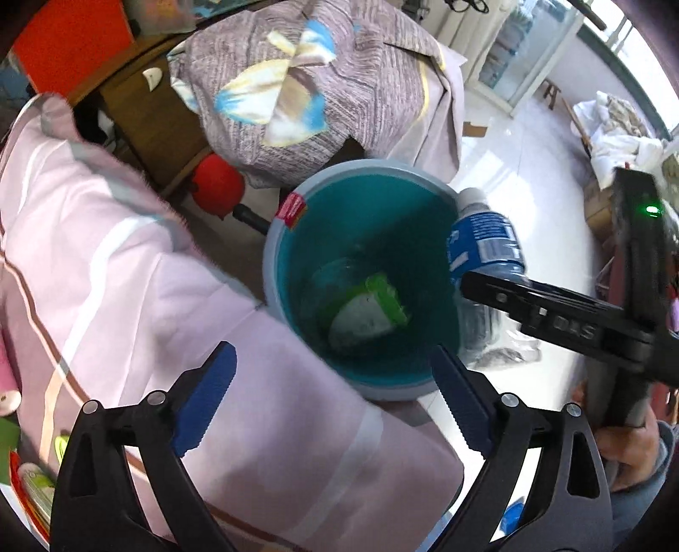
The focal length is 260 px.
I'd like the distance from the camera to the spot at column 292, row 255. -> 11.1 inches.
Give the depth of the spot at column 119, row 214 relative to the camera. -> 5.2 inches.
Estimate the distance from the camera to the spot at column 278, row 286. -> 8.8 inches.
